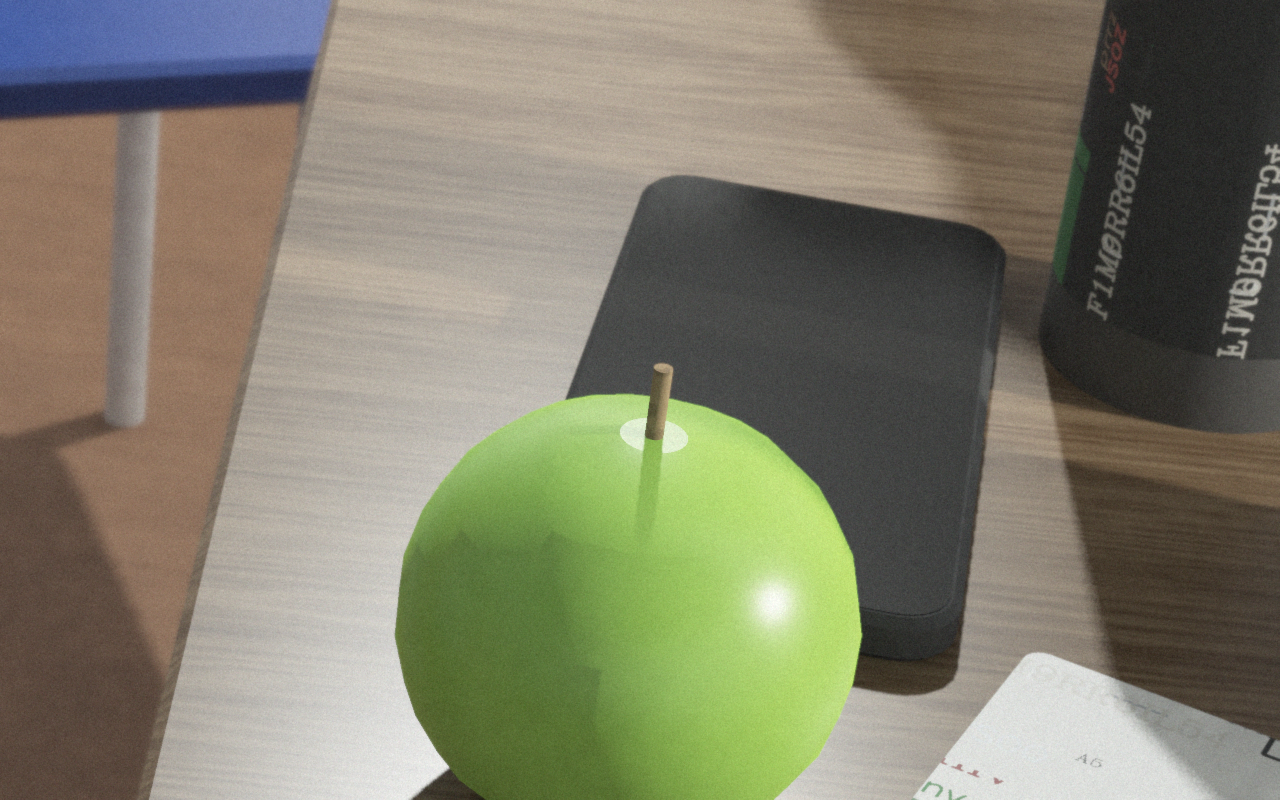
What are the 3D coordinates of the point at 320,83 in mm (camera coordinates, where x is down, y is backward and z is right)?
(-64, -643, -64)

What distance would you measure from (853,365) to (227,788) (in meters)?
0.156

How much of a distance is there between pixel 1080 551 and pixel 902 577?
0.043 meters

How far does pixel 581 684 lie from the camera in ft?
1.326

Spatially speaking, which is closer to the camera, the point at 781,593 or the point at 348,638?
the point at 781,593

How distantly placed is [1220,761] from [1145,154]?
0.119 m

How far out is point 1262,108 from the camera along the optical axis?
20.88 inches

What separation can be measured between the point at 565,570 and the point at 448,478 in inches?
1.19

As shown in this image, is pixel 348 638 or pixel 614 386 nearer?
pixel 348 638

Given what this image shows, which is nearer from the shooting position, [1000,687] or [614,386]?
[1000,687]

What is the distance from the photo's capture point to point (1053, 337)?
0.574 meters

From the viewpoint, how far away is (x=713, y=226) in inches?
23.19

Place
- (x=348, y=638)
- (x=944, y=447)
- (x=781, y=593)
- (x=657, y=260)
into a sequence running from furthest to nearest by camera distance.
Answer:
(x=657, y=260) → (x=944, y=447) → (x=348, y=638) → (x=781, y=593)

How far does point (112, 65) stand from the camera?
1706 millimetres

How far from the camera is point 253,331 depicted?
1.816 feet

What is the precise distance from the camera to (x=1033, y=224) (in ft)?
2.052

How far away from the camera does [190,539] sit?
7.084 ft

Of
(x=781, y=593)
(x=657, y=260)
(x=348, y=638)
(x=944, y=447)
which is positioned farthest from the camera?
(x=657, y=260)

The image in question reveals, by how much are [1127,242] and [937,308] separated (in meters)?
0.038

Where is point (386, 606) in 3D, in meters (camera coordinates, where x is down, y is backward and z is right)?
(0.031, -0.482, -0.038)

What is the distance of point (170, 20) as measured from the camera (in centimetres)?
176.5

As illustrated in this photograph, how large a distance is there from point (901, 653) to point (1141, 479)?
0.079m

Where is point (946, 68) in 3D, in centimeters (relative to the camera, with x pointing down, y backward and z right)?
(-7.1, -68.8, 6.6)
